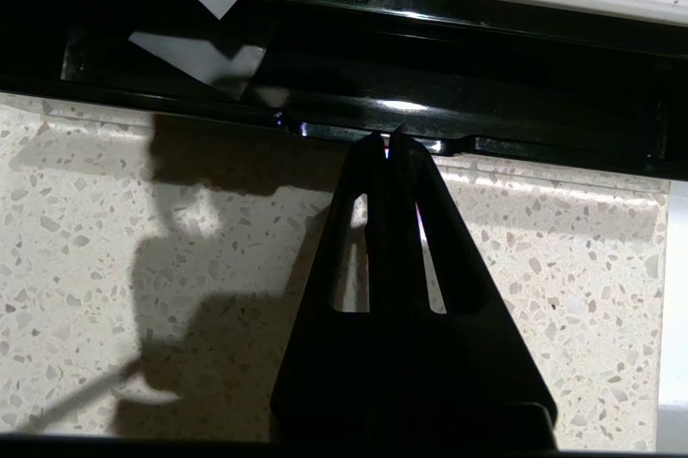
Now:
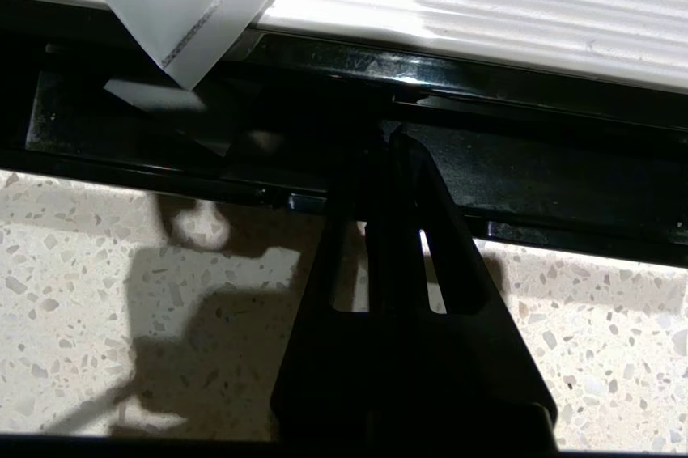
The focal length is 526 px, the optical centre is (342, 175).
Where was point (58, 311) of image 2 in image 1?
[89, 247]
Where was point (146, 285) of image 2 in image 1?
[168, 221]
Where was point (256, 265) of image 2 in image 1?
[269, 202]
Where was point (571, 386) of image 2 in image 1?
[554, 306]
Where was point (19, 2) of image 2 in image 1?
out of view
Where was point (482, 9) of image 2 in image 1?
out of view
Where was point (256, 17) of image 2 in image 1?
out of view
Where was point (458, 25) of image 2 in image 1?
out of view
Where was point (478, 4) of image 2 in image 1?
out of view
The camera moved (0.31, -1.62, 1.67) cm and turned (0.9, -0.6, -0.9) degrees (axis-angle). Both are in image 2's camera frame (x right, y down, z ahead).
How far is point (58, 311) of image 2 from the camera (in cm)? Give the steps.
In image 1: (89, 247)
Lens distortion: small
Without the rotation = (89, 247) rotated by (-0.9, 0.6, 0.9) degrees = (94, 251)
Disparity in y = 251 − 311 = -60 px
Pixels from centre = 251 − 175 = 76 px
Depth = (focal length × move down − pixels from centre × move ahead) / disparity = (526 × (-1.62) − 76 × 1.67) / (-60) = (-852.12 − 126.92) / (-60) = -979.04 / (-60) = 16.3 cm
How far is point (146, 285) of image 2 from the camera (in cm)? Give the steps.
In image 1: (168, 221)
Lens distortion: small
Without the rotation = (168, 221) rotated by (-0.9, 0.6, 0.9) degrees = (173, 226)
Disparity in y = 226 − 285 = -59 px
Pixels from centre = 226 − 175 = 51 px
Depth = (focal length × move down − pixels from centre × move ahead) / disparity = (526 × (-1.62) − 51 × 1.67) / (-59) = (-852.12 − 85.17) / (-59) = -937.29 / (-59) = 15.9 cm
